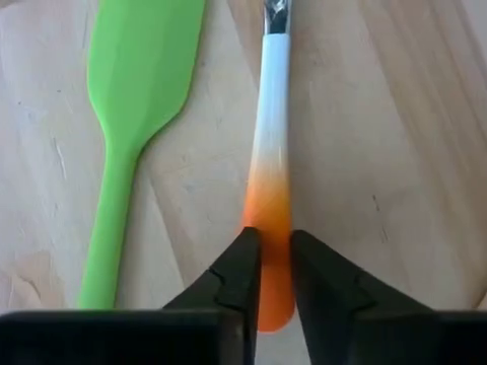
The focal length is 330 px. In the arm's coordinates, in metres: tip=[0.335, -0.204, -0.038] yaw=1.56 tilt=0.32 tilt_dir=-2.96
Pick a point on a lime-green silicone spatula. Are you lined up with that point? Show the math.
Lime-green silicone spatula: at (137, 113)
Where the gripper would land: (276, 242)
Error right in the picture ≈ -0.042 m
Error up in the picture ≈ 0.042 m
Picture right, in the arm's axes = (cos(yaw), sin(yaw)) = (cos(1.56), sin(1.56)) = (0.011, 1.000)
Picture up, in the arm's axes = (-sin(yaw), cos(yaw)) = (-1.000, 0.011)
Move = error right × picture right + error up × picture up = -0.042 × (0.011, 1.000) + 0.042 × (-1.000, 0.011) = (-0.042, -0.042) m
Goal = tip + move = (0.335, -0.204) + (-0.042, -0.042) = (0.293, -0.246) m
Length of the move = √((-0.042)² + (-0.042)²) = 0.059 m
Lined up (within 0.02 m)? 0.059 ≥ 0.02, so no
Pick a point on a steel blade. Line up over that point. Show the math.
Steel blade: at (269, 183)
Where the gripper would land: (276, 242)
Error right in the picture ≈ -0.002 m
Error up in the picture ≈ 0.020 m
Picture right, in the arm's axes = (cos(yaw), sin(yaw)) = (cos(1.56), sin(1.56)) = (0.011, 1.000)
Picture up, in the arm's axes = (-sin(yaw), cos(yaw)) = (-1.000, 0.011)
Move = error right × picture right + error up × picture up = -0.002 × (0.011, 1.000) + 0.020 × (-1.000, 0.011) = (-0.020, -0.002) m
Goal = tip + move = (0.335, -0.204) + (-0.020, -0.002) = (0.315, -0.206) m
Length of the move = √((-0.020)² + (-0.002)²) = 0.02010 m
Lined up before the move (within 0.02 m)? 0.02010 ≥ 0.02, so no
